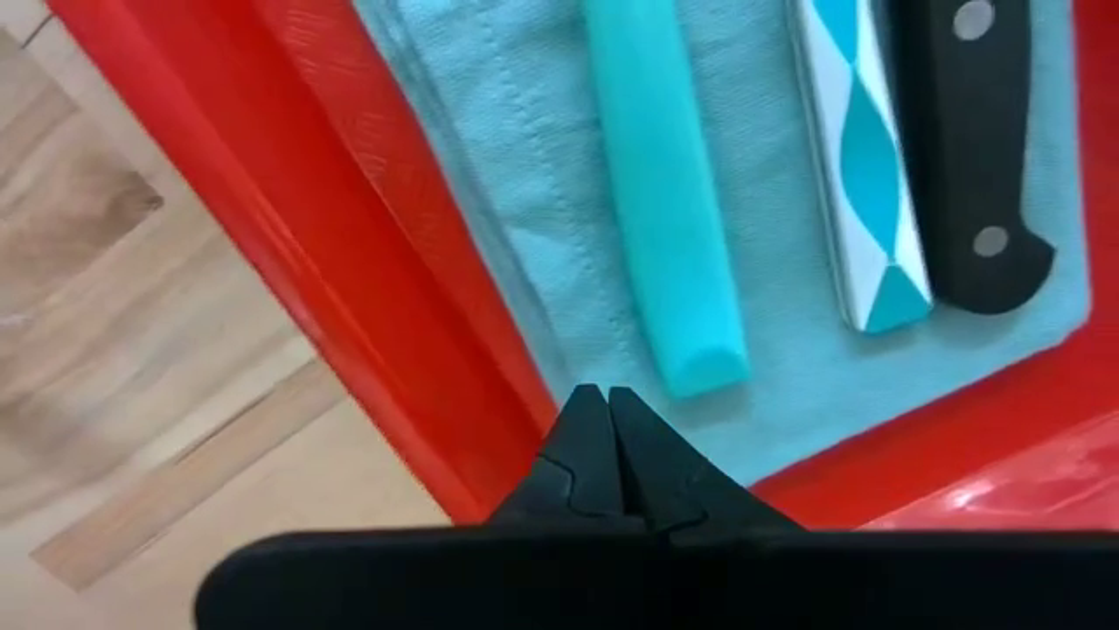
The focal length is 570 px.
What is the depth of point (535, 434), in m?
0.135
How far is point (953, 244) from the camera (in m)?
0.112
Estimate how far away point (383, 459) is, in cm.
14.5
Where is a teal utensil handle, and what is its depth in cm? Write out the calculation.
Location: (667, 203)
Edge pixels: (614, 202), (711, 182)
Apparent span = sqrt((711 - 614)**2 + (202 - 182)**2) = 99 px
Physical span ~ 1.9 cm
Distance from the camera = focal length * physical span / apparent span = 570 * 1.9 / 99 = 10.9 cm
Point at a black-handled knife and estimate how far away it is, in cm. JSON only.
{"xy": [962, 37], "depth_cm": 9.9}
